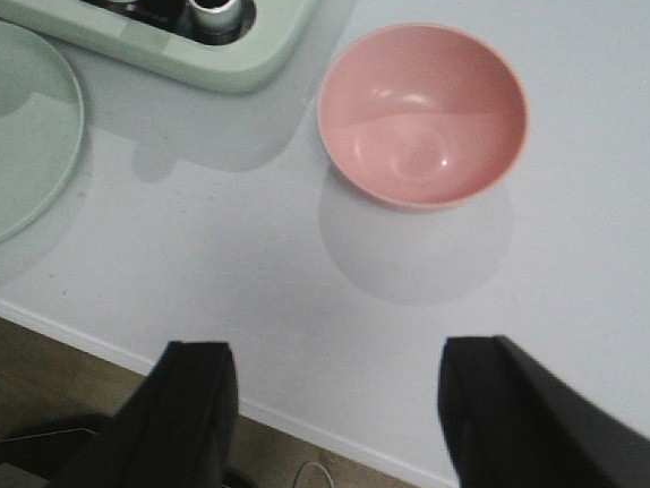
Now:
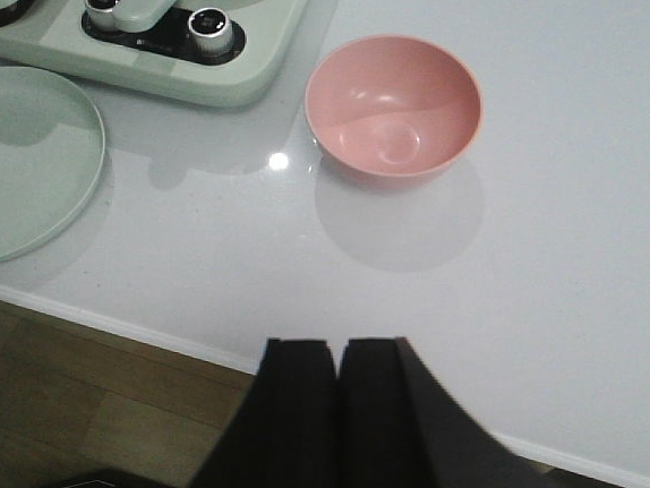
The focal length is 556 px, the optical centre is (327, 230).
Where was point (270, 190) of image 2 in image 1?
[269, 195]
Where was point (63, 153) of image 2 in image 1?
[37, 129]
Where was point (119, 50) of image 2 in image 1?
[105, 16]
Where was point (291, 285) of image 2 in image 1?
[282, 313]
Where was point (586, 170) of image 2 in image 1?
[635, 205]
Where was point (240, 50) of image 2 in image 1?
[248, 28]
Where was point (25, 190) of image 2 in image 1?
out of view
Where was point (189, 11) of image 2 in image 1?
out of view
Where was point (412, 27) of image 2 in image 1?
[454, 8]
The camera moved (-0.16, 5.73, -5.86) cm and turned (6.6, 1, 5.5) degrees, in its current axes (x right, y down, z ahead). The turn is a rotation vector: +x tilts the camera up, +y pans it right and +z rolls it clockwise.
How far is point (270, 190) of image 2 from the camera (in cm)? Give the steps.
In image 1: (269, 195)
Lens distortion: small
Without the rotation = (269, 195) rotated by (-6.6, -1, -5.5) degrees = (259, 265)
Shift in y = 265 − 190 = 75 px
Pixels from centre = 265 − 230 = 35 px
Depth = (focal length × move down − pixels from centre × move ahead) ÷ shift = (556 × 5.73 − 35 × (-5.86)) ÷ 75 = (3185.88 − (-205.1)) ÷ 75 = 3390.98 ÷ 75 = 45.2 cm
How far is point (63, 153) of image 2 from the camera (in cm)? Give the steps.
In image 1: (37, 129)
Lens distortion: small
Without the rotation = (37, 129) rotated by (-6.6, -1, -5.5) degrees = (23, 222)
Shift in y = 222 − 153 = 69 px
Pixels from centre = 222 − 230 = -8 px
Depth = (focal length × move down − pixels from centre × move ahead) ÷ shift = (556 × 5.73 − (-8) × (-5.86)) ÷ 69 = (3185.88 − 46.88) ÷ 69 = 3139 ÷ 69 = 45.5 cm
